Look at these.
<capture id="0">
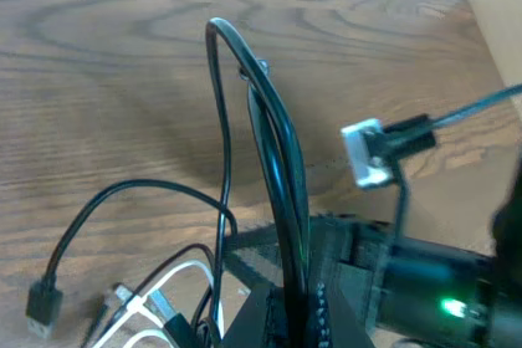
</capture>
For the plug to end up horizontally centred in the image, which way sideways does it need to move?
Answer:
right
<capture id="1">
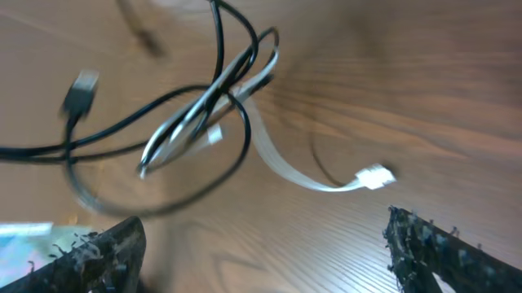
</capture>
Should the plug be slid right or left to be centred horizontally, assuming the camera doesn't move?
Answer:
left
